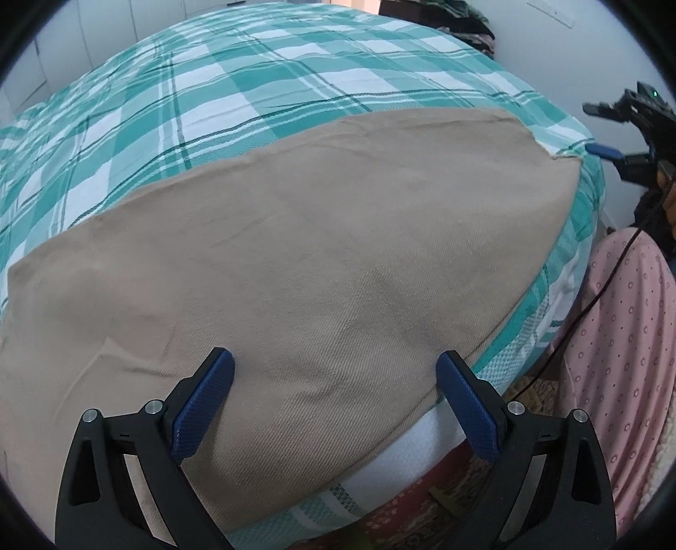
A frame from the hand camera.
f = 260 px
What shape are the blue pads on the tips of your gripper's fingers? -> The blue pads are elongated with rounded ends.
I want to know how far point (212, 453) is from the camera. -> 3.2 inches.
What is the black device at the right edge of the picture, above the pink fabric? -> Another gripper with blue-padded fingers
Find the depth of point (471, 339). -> 4.3 inches.
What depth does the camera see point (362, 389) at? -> 3.8 inches.
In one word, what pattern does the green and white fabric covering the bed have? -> Plaid
